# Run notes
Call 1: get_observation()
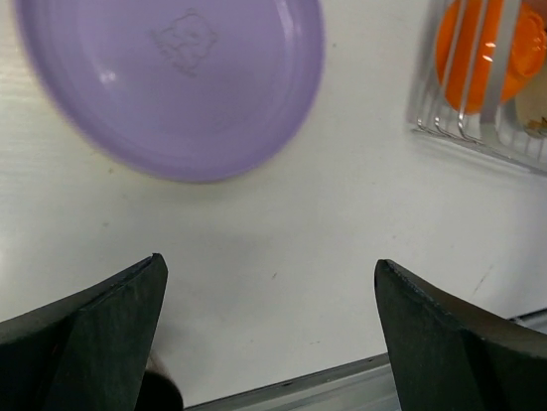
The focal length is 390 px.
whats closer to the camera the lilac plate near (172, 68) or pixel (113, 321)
pixel (113, 321)

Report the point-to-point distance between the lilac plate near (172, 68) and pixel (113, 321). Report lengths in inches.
8.5

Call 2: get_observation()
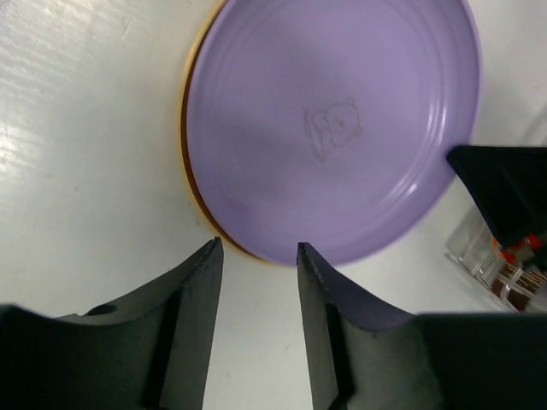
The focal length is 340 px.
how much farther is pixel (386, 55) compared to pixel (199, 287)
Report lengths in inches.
5.1

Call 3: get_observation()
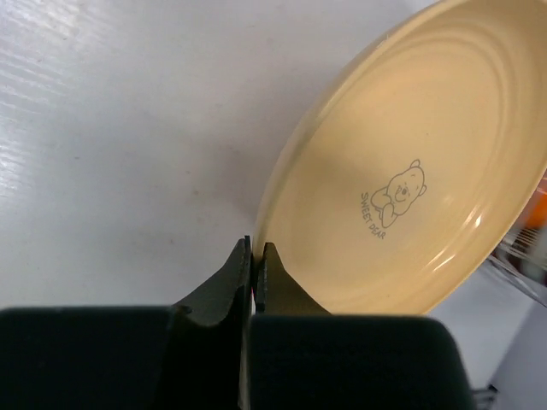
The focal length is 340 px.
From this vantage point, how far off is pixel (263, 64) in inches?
8.6

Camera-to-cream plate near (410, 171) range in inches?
7.2

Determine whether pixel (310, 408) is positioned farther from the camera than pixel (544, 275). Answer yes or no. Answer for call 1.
No.

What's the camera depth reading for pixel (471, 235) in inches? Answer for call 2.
15.3

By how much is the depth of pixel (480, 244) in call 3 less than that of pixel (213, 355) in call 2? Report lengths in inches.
1.9

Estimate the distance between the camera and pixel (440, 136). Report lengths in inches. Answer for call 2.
10.0

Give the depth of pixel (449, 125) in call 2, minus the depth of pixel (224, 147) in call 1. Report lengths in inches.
-1.9

